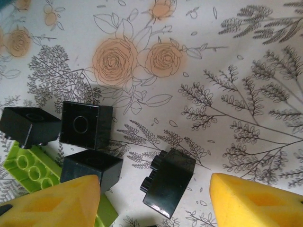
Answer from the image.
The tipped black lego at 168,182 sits 0.6 in from the gripper's fingertips.
